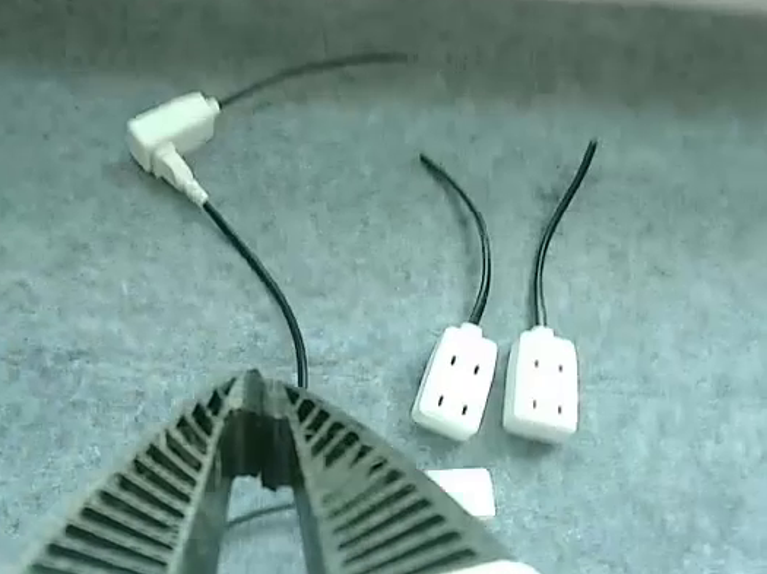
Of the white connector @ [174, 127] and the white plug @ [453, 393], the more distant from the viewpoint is the white connector.
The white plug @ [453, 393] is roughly 3.3 cm across.
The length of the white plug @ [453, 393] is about 5.8 cm.
